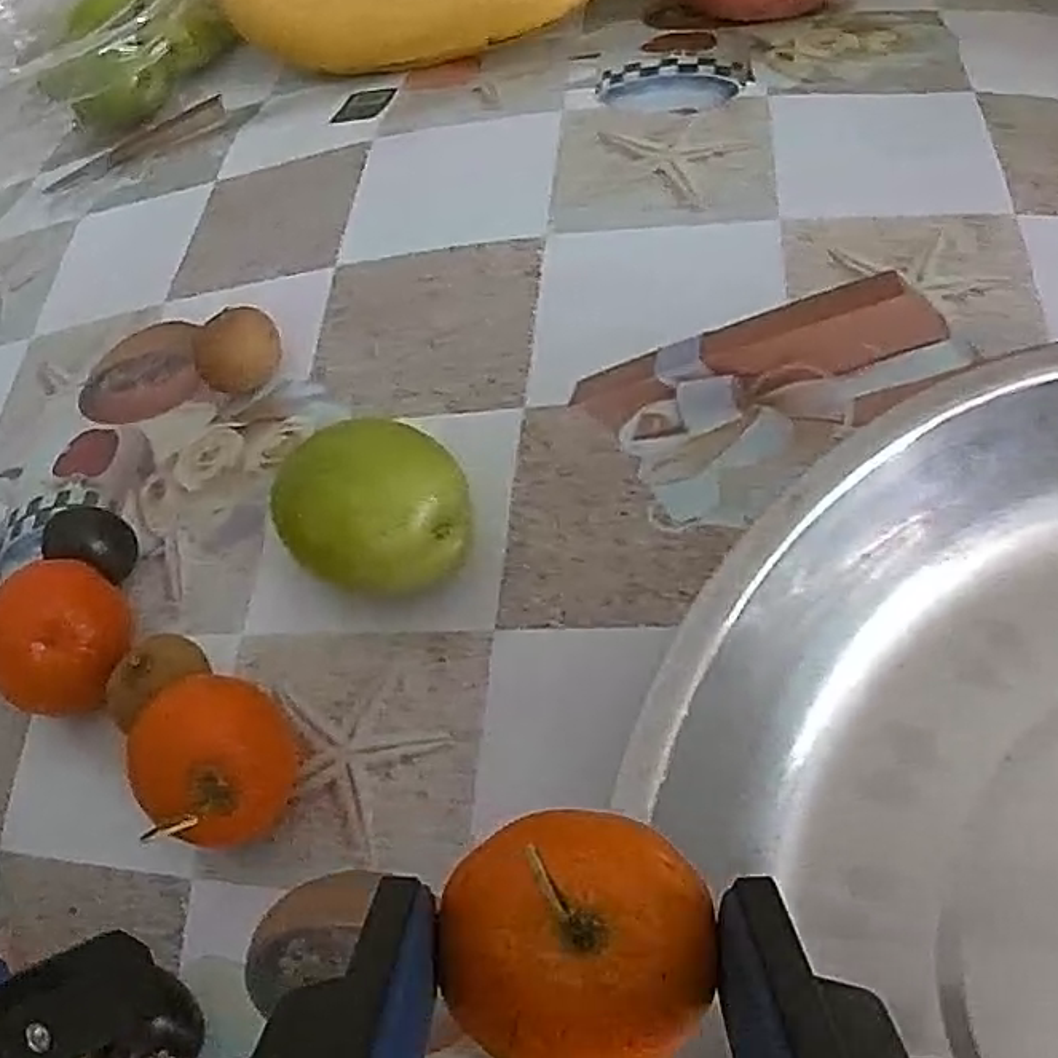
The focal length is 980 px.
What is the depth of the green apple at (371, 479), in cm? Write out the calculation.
Actual span ~ 3.8 cm
Opposite edges: (371, 418), (371, 592)
Span in pixels = 592 - 418 = 174 px
Distance = focal length * actual span / span in pixels = 980 * 3.8 / 174 = 21.4 cm
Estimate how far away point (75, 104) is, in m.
0.351
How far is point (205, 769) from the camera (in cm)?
18.5
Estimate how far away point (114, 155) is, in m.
0.355
